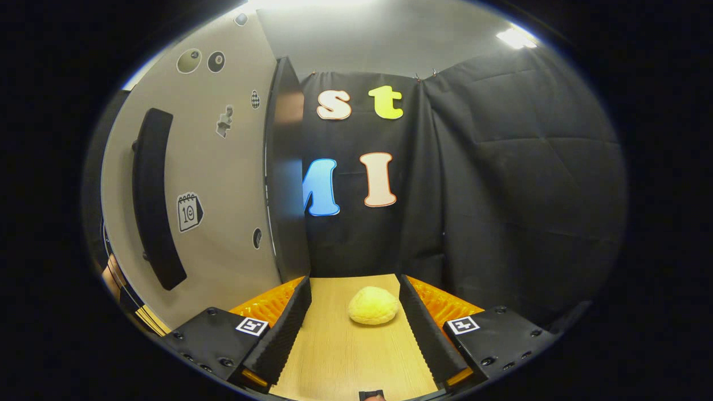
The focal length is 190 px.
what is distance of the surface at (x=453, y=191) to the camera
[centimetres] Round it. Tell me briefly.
The surface at (x=453, y=191) lies at roughly 77 cm from the camera.
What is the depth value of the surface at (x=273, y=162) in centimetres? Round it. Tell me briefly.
Along the camera's viewing axis, the surface at (x=273, y=162) is 34 cm out.
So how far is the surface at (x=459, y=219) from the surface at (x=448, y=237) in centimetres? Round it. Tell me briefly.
Going straight from the surface at (x=459, y=219) to the surface at (x=448, y=237) covers 12 cm.
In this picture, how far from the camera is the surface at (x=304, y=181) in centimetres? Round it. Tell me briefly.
From the viewpoint of this photo, the surface at (x=304, y=181) is 78 cm away.
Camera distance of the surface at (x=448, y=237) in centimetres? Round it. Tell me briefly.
The distance between the lens and the surface at (x=448, y=237) is 80 cm.
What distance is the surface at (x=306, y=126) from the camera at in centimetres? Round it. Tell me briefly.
The surface at (x=306, y=126) sits 79 cm from the camera.
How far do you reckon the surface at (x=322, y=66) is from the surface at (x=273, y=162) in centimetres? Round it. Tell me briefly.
From the surface at (x=322, y=66) to the surface at (x=273, y=162) it is 101 cm.
